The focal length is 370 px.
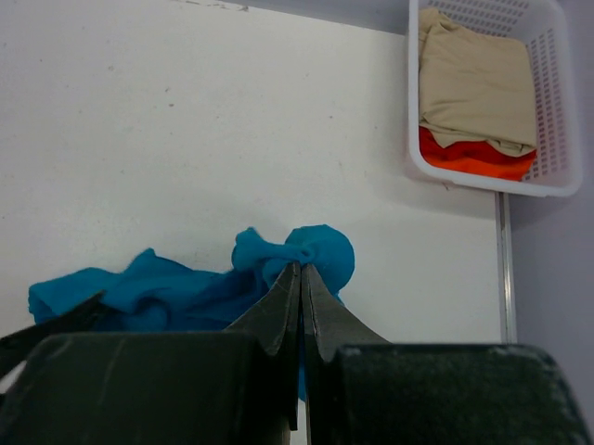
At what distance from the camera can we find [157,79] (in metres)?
0.556

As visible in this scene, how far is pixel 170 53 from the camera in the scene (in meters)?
0.569

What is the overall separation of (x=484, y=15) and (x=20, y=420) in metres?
0.759

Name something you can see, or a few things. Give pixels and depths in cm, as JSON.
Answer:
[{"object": "beige cloth", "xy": [473, 79], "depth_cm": 55.9}]

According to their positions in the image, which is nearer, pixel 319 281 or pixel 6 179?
pixel 319 281

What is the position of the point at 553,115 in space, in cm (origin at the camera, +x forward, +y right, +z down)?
(55.3, 38.2, -17.3)

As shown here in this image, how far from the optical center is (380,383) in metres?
0.031

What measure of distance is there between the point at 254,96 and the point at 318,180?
0.168m

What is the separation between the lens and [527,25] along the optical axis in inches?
23.99

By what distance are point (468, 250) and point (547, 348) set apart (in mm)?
176

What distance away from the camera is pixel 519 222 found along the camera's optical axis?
0.610m

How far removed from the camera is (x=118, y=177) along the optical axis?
0.513 meters

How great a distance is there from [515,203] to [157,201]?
57.9cm

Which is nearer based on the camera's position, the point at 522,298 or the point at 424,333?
the point at 424,333

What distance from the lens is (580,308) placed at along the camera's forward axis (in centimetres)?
48.9

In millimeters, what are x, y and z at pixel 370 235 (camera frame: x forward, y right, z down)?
(550, 100, 10)

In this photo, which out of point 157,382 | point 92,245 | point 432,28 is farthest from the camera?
point 432,28

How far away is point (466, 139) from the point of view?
1.737 feet
